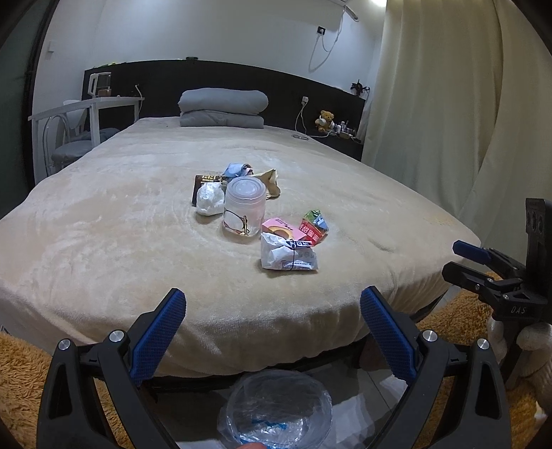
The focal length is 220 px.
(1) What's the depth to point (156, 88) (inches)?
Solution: ~58in
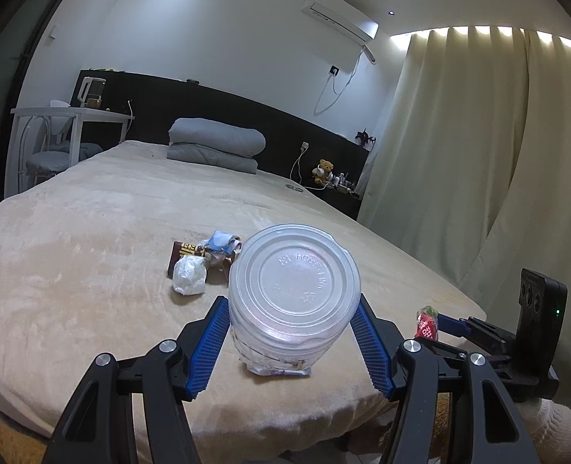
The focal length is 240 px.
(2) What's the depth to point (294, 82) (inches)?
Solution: ~77in
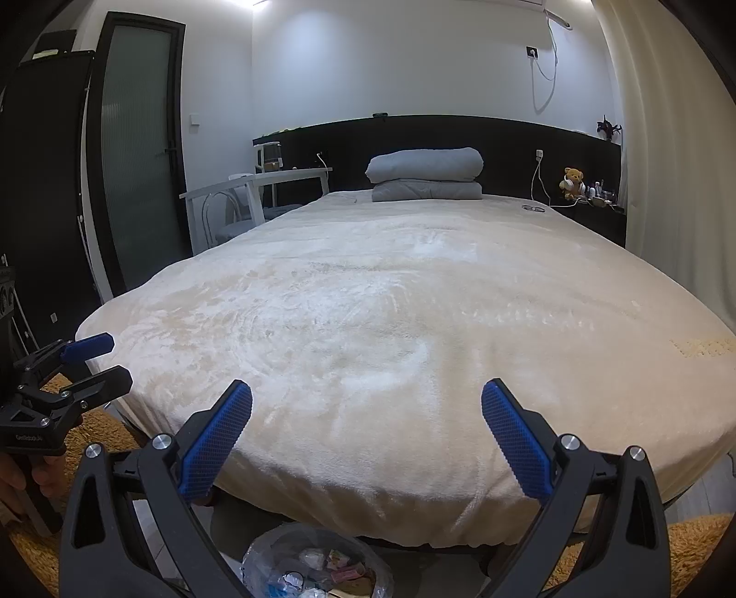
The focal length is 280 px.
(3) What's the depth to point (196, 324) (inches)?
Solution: ~16in
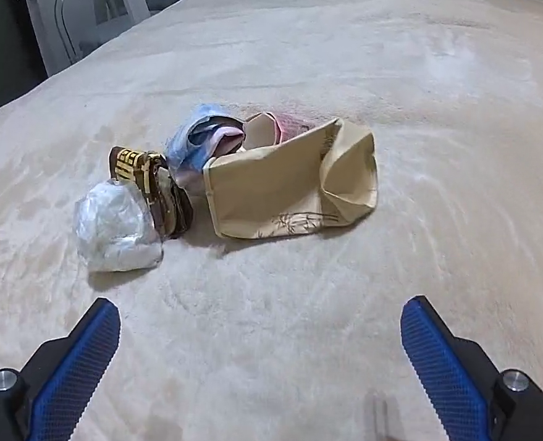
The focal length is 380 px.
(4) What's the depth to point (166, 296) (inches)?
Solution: ~8in
